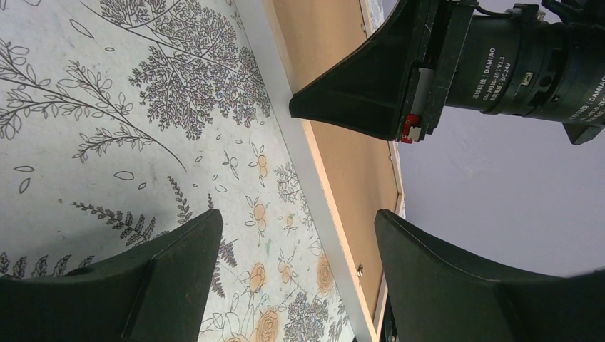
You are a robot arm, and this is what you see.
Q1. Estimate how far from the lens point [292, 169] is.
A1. The camera is 262 mm from point [292, 169].

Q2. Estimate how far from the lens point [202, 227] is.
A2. The camera is 117 mm from point [202, 227].

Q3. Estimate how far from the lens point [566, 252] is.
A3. The camera is 680 mm from point [566, 252].

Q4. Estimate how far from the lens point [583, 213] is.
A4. The camera is 651 mm from point [583, 213].

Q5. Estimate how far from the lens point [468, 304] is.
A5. The camera is 67 mm from point [468, 304].

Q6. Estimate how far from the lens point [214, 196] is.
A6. The camera is 177 mm from point [214, 196].

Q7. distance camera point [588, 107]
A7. Depth: 173 mm.

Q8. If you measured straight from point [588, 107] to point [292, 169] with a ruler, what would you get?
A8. It's about 196 mm.

